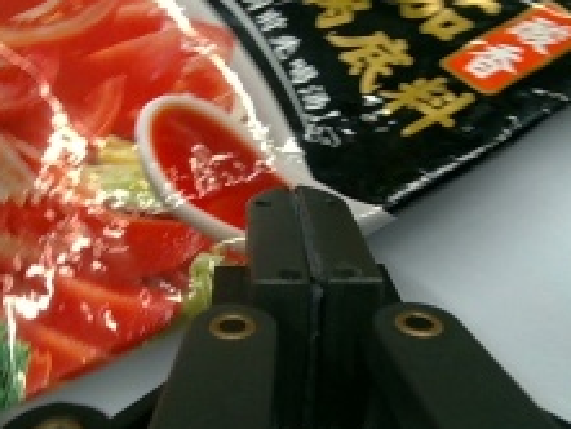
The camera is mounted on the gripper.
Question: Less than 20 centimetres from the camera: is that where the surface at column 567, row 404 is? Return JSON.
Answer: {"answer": true}

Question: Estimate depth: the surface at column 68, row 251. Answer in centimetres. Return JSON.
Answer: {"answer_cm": 11.6}

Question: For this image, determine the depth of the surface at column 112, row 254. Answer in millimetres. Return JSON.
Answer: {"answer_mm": 115}

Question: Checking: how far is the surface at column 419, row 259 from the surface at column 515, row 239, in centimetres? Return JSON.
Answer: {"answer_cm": 2.7}

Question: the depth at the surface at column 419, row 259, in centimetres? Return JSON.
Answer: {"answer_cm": 12.9}

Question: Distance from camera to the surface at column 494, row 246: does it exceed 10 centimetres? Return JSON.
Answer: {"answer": true}

